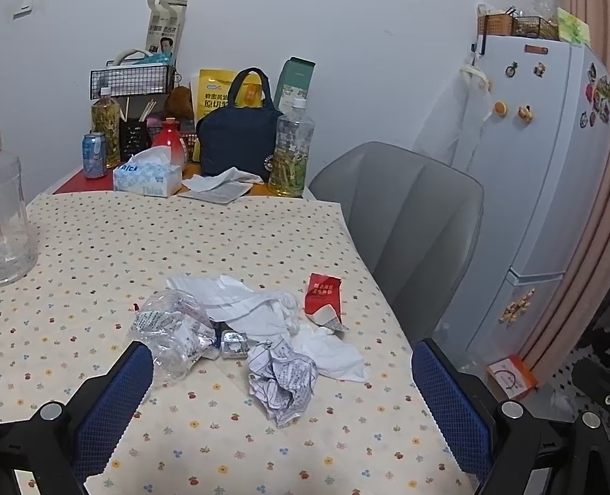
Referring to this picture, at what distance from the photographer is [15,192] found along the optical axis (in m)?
0.30

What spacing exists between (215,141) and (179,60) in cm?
43.8

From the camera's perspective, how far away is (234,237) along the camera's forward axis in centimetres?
54.5

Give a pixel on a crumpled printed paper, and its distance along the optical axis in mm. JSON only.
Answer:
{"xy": [283, 382], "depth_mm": 256}

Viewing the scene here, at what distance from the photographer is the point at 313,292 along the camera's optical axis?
429 mm

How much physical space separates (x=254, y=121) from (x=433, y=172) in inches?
18.14

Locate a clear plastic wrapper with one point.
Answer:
(170, 331)

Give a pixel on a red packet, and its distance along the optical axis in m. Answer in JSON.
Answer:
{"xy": [323, 294], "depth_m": 0.435}

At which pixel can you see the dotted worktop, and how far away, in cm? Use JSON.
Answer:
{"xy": [196, 474], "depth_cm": 19.9}

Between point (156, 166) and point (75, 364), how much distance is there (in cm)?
47.9

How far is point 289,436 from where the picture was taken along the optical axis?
0.25 metres

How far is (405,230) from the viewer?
0.78 m

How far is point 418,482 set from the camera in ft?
0.72

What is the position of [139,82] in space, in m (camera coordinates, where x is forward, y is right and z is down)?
(0.784, -0.483, -0.499)

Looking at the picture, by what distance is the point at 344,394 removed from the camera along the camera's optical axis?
0.988 ft

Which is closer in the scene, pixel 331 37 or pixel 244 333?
pixel 244 333

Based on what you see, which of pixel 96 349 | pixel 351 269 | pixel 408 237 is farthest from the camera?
pixel 408 237

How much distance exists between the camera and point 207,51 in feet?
2.97

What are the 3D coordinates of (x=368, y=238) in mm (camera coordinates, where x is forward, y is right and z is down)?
(845, 167, -23)

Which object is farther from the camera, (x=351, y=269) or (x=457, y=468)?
(x=351, y=269)

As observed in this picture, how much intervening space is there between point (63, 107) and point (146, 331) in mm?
1091
